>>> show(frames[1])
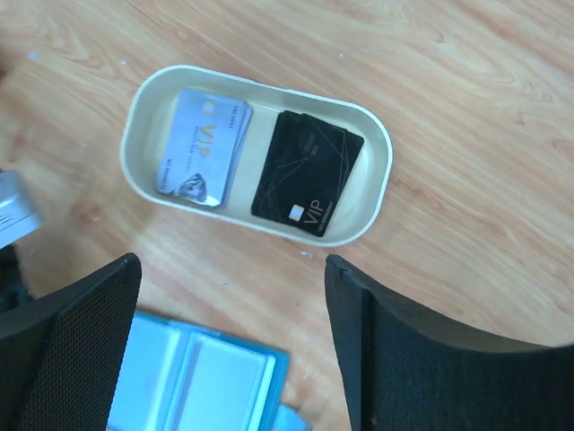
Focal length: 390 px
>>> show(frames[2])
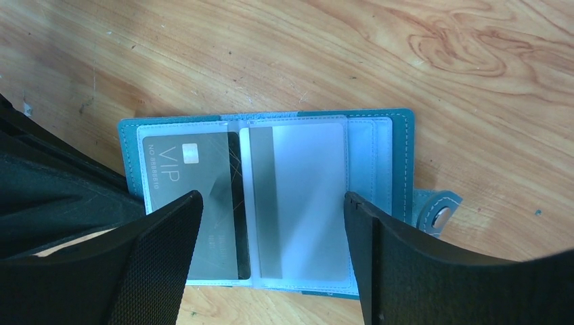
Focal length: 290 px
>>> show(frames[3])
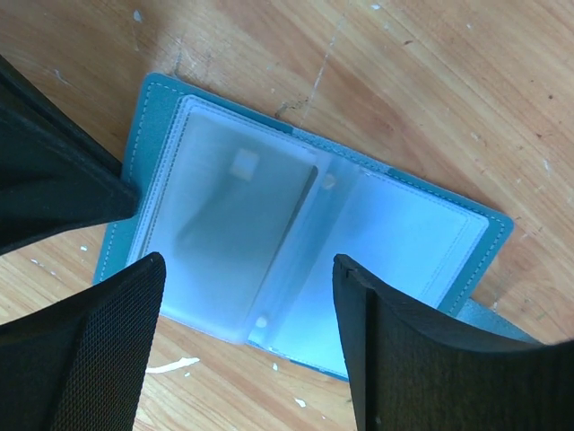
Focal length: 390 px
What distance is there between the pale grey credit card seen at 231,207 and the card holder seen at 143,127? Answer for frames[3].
4.6 centimetres
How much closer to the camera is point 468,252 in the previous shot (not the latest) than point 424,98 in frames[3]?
7.9 centimetres
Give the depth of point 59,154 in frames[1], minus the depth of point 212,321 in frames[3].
14.0 centimetres
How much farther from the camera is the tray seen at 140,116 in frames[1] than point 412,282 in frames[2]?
21.5 centimetres
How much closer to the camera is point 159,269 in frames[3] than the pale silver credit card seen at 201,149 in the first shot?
17.1 centimetres
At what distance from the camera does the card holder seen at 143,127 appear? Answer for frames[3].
14.5 centimetres
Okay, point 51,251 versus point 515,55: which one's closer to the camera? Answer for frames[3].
Point 515,55
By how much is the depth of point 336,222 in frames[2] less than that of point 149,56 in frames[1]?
16.8 centimetres
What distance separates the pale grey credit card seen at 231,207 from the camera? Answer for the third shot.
15.7 centimetres
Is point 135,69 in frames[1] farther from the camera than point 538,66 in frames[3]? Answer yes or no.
Yes
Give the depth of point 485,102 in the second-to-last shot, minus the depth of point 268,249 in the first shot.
-17.7 centimetres
